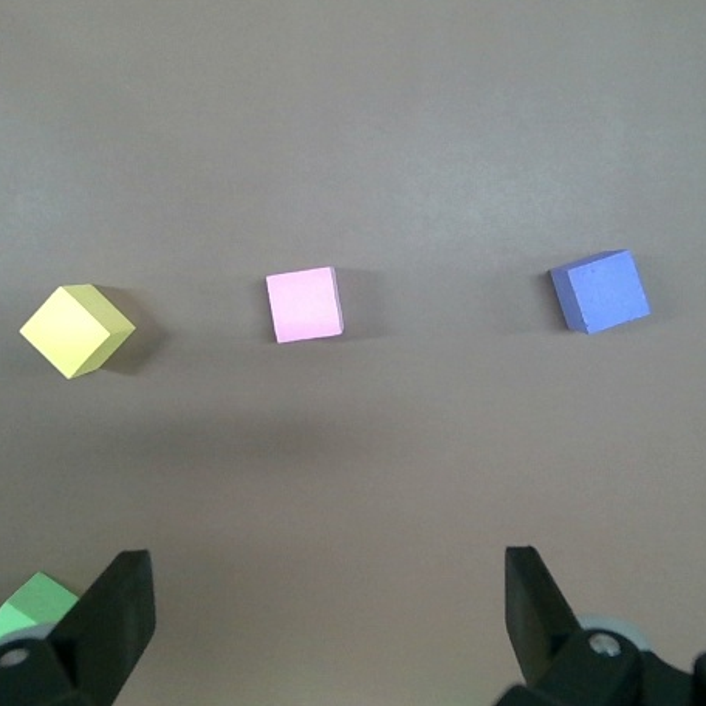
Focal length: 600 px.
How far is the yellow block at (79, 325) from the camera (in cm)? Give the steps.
True span ≈ 7.9 cm
Edges: (46, 359), (107, 299)
Span in pixels = √((107 - 46)² + (359 - 299)²) = 86 px
Distance = focal length · true span / span in pixels = 600 · 7.9 / 86 = 55.1 cm
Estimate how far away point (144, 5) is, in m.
0.565
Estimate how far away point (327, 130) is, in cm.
57.9
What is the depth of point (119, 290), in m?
0.604
